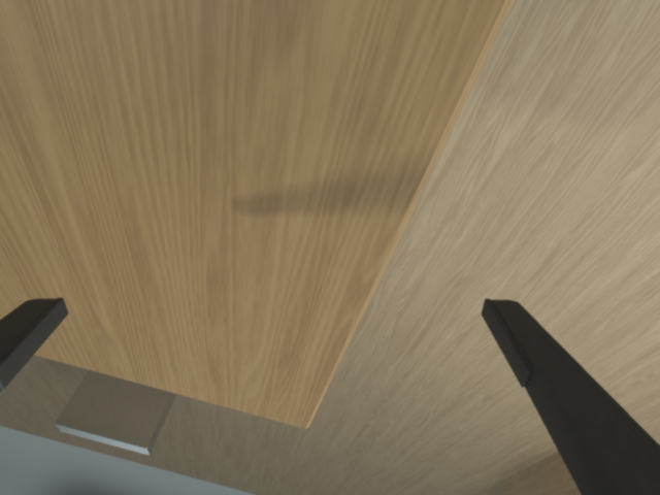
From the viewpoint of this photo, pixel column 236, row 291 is 171 millimeters away.
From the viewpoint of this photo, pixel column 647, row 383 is 1551 millimeters away.
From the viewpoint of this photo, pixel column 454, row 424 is 2094 millimeters away.
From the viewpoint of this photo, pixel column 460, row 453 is 2337 millimeters away.
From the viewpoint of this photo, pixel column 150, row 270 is 172 millimeters away.
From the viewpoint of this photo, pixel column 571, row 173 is 1009 millimeters away.
